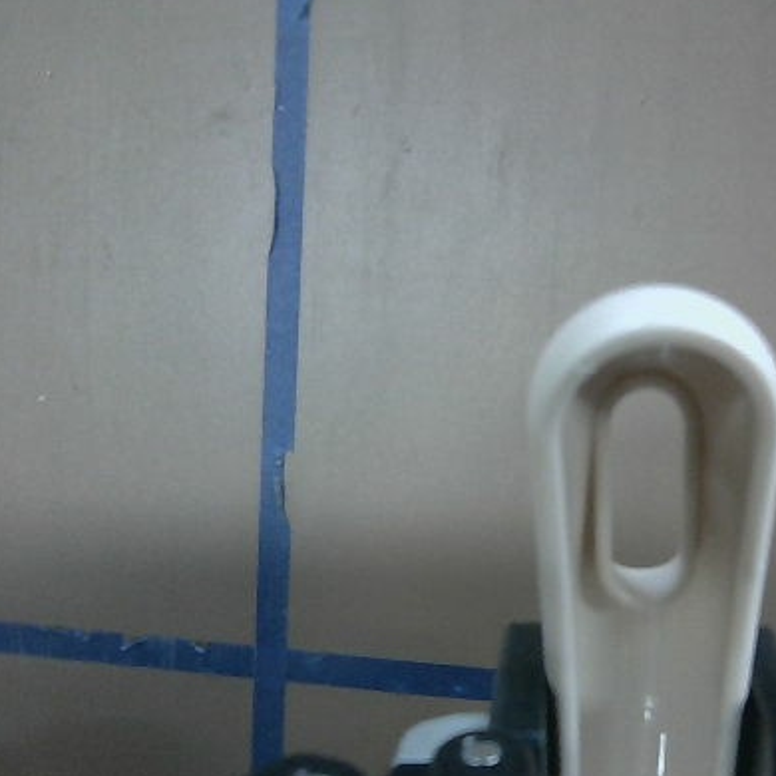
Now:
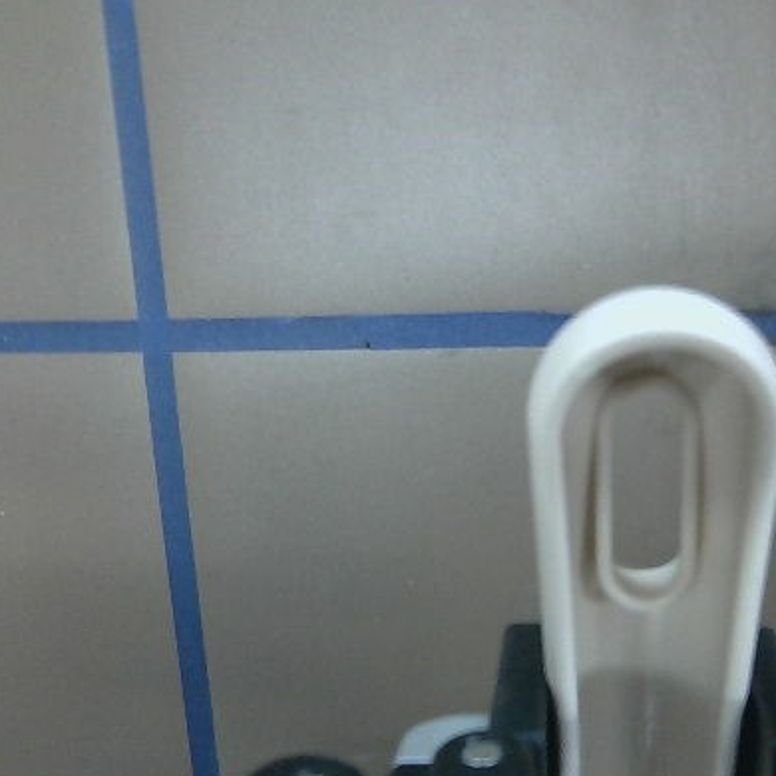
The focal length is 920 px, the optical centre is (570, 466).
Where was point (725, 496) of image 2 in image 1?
moved
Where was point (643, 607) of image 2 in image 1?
moved
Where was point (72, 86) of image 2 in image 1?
out of view
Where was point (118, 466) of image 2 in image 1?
out of view
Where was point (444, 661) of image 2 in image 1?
out of view
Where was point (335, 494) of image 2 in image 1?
out of view
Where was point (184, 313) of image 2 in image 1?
out of view
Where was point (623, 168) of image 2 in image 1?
out of view
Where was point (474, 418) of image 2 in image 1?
out of view
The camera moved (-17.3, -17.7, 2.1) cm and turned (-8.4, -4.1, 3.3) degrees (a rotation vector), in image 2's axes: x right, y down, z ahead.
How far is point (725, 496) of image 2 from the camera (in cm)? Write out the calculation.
Match in image 1: it moved, so can't triangulate
Depth: about 13.0 cm
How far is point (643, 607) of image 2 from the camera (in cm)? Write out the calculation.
Match in image 1: it moved, so can't triangulate
Depth: about 14.2 cm
